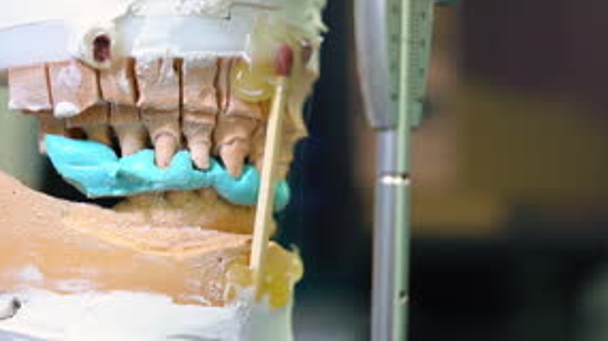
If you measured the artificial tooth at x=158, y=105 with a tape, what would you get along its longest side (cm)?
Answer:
Maybe 1.8 centimeters.
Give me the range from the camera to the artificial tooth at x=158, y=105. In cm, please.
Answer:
Maybe 32.8 centimeters.
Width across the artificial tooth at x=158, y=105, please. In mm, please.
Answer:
Approximately 7 millimeters.
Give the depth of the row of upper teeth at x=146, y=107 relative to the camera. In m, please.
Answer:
0.329 meters.
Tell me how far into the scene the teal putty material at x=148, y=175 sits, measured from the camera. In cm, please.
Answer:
32.7 centimeters.
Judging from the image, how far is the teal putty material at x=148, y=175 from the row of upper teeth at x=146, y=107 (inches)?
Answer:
0.5 inches or so.
